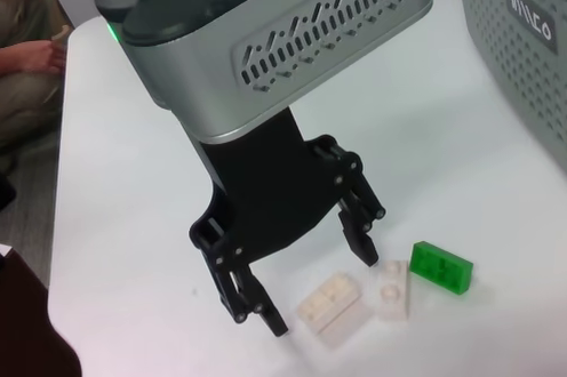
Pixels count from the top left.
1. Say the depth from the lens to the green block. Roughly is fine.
36 centimetres
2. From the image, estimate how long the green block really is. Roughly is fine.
3 centimetres
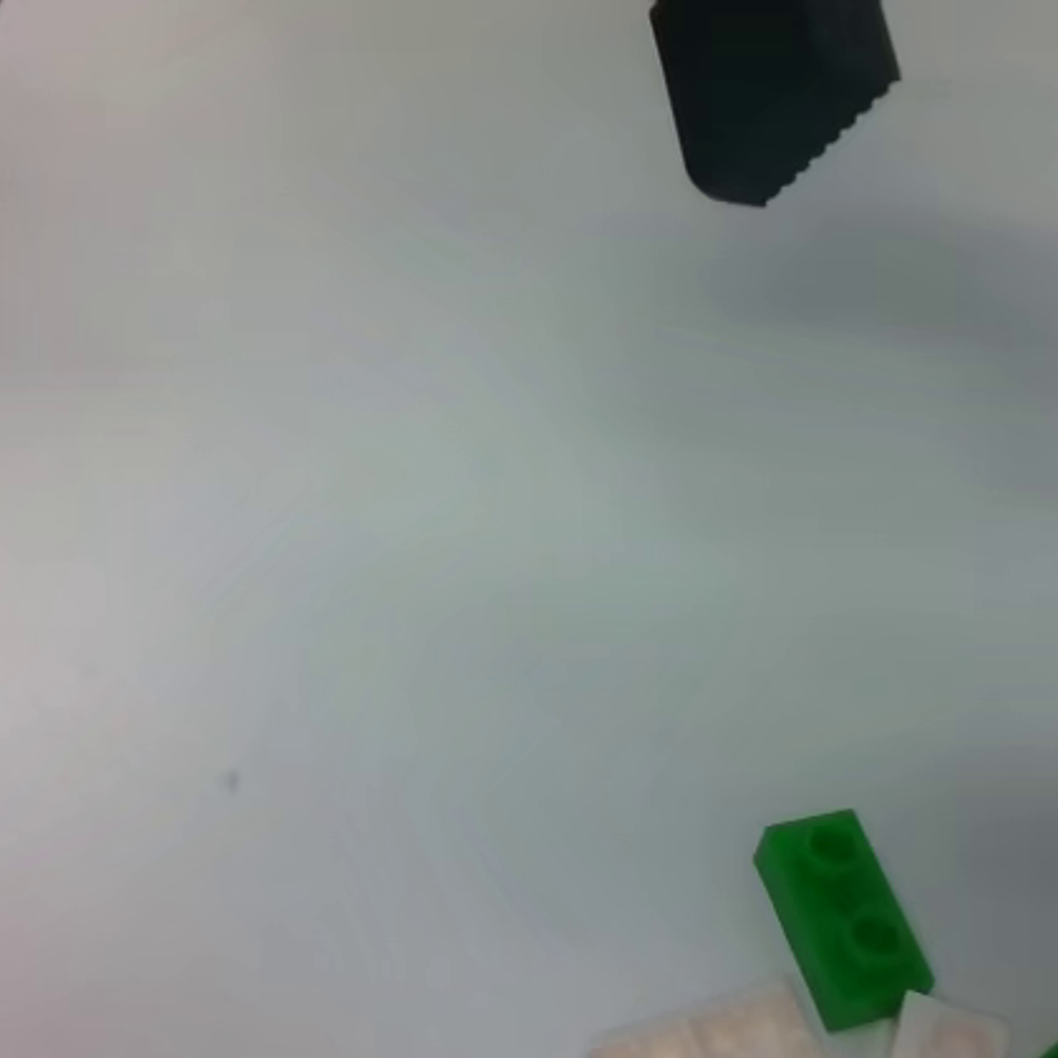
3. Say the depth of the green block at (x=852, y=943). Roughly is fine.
23 centimetres
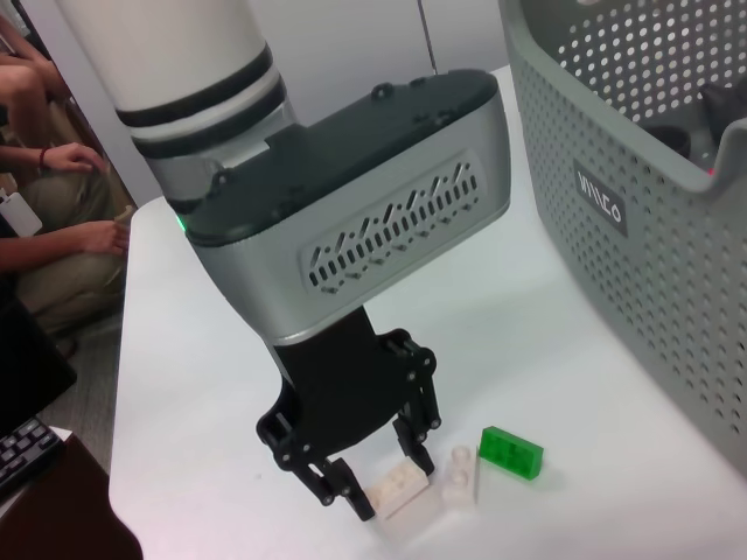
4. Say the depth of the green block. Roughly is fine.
37 centimetres
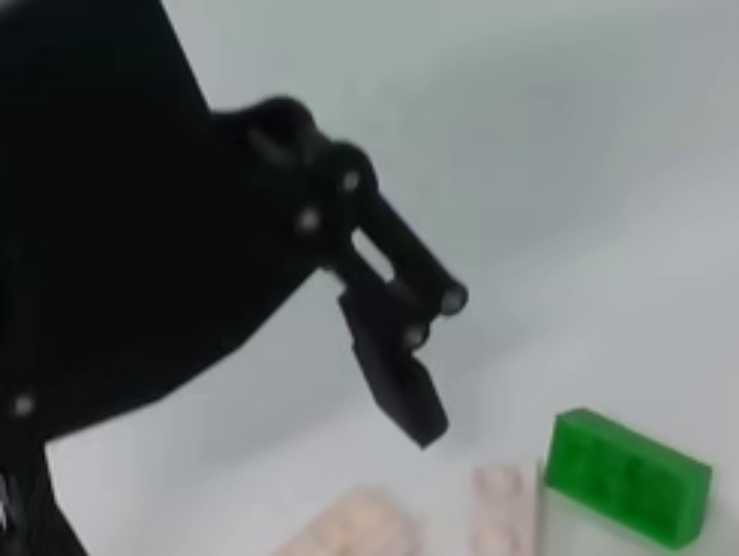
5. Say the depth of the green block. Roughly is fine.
37 centimetres
